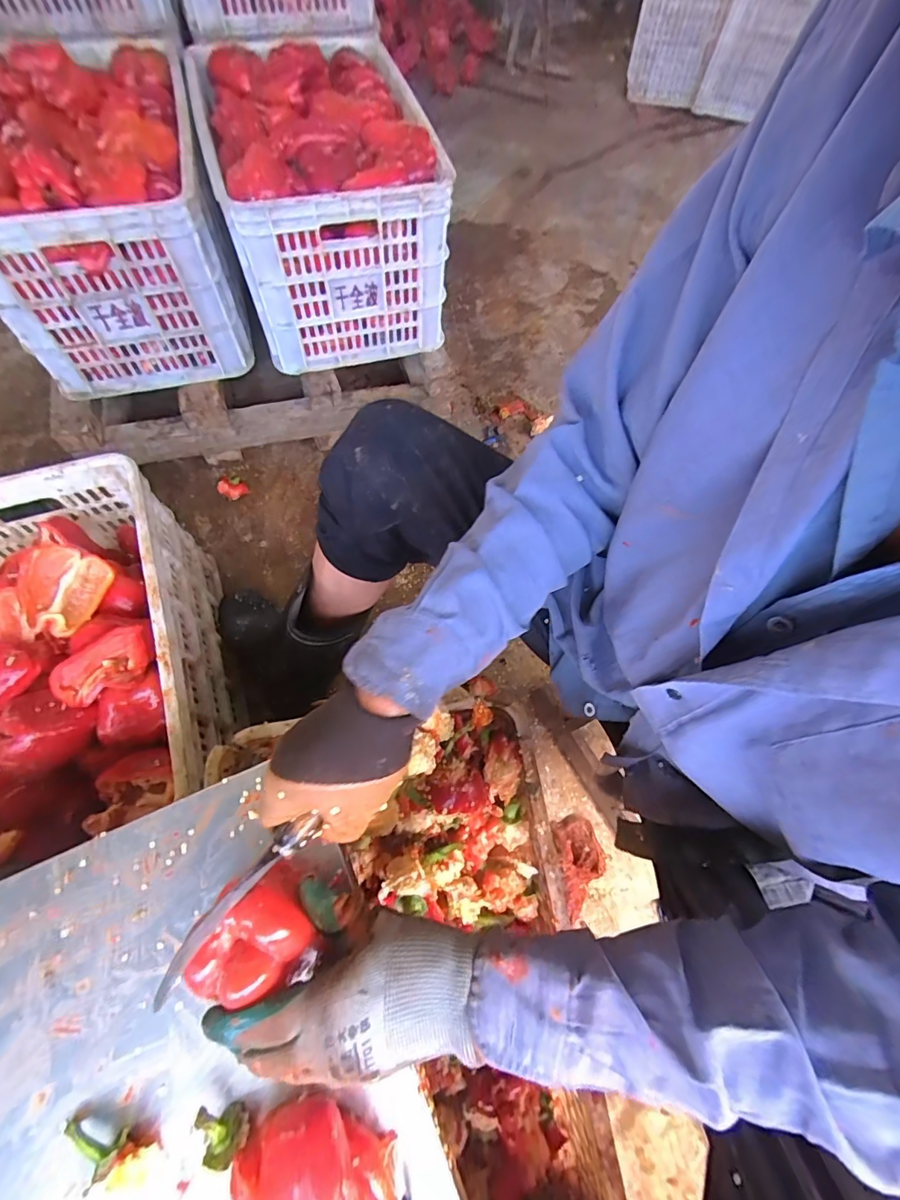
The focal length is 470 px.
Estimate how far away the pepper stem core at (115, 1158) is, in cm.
31.2
